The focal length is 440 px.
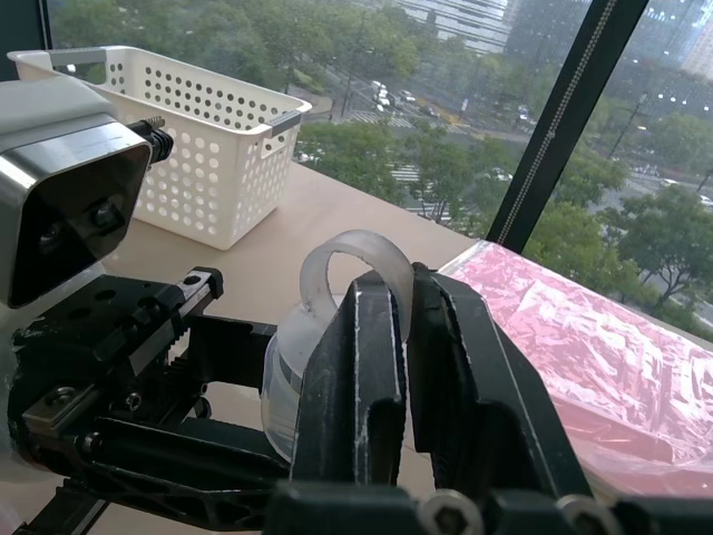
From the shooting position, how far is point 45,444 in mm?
98

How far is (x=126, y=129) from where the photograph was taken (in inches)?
4.40

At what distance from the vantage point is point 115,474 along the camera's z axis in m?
0.098

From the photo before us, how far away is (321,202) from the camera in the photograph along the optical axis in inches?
22.57

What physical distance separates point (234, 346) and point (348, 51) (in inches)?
34.00

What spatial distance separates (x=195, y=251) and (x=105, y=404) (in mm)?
310

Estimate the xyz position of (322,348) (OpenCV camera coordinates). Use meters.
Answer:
(-0.004, 0.013, 0.070)

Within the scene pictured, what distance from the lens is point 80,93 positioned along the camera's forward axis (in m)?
0.108

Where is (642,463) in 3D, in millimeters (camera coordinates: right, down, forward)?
(177, 119, 263)

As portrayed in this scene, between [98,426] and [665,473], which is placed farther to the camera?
[665,473]

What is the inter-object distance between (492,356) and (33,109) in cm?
10.7

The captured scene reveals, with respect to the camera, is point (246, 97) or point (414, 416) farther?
point (246, 97)

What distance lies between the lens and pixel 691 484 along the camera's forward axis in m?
0.256

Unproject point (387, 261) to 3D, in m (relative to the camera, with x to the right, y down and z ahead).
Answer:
(0.008, -0.001, 0.091)

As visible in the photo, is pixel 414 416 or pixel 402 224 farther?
pixel 402 224

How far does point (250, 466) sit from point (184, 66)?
0.532 metres

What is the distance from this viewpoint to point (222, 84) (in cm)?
50.7

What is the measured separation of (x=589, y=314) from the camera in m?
0.375

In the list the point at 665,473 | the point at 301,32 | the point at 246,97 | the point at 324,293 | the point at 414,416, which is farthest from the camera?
the point at 301,32

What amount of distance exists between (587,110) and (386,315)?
0.753 m

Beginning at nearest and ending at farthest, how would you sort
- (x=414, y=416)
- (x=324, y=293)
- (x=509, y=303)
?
1. (x=414, y=416)
2. (x=324, y=293)
3. (x=509, y=303)

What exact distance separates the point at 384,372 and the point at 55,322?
0.309ft

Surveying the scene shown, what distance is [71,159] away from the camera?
0.095 meters
